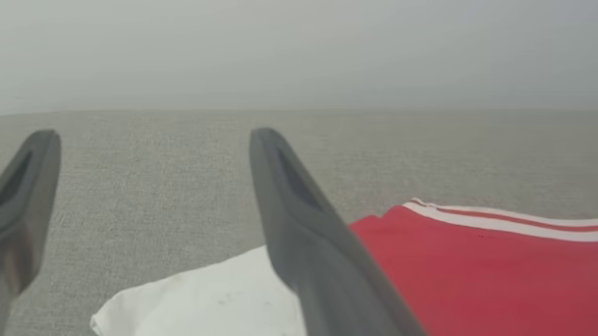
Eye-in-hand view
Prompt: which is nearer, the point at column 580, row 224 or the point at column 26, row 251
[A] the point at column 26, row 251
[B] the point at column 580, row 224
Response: A

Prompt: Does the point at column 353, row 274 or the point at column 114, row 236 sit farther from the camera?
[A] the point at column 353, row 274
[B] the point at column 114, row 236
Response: B

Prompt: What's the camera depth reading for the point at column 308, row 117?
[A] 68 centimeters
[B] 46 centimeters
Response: B

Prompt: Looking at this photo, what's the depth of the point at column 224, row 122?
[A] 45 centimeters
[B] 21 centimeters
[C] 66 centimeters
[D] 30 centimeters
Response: A

